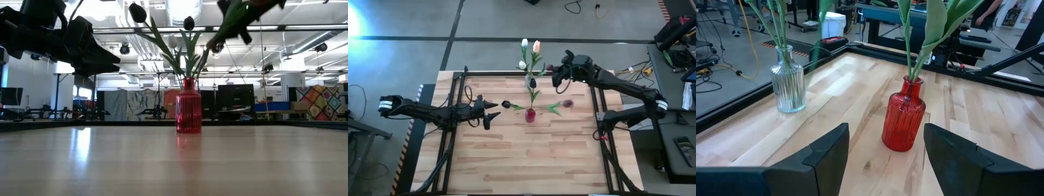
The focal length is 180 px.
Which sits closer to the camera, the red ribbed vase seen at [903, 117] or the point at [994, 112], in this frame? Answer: Closer: the red ribbed vase seen at [903, 117]
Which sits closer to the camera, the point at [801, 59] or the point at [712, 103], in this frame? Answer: Closer: the point at [712, 103]
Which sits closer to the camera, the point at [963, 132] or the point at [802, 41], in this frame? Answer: Closer: the point at [963, 132]
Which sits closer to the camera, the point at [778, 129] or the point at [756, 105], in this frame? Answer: Closer: the point at [778, 129]
